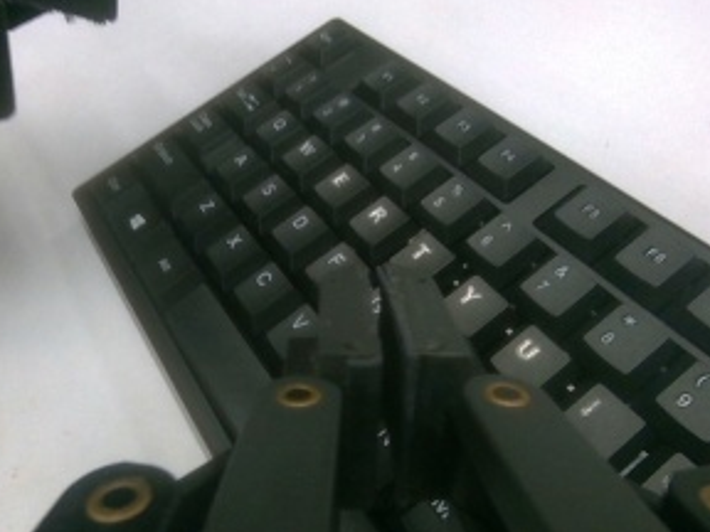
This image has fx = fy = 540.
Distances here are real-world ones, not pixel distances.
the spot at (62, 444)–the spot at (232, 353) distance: 6.4 centimetres
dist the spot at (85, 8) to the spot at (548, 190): 14.3 centimetres
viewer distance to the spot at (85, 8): 15.2 centimetres
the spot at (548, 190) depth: 15.3 centimetres
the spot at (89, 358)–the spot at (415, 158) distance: 12.3 centimetres
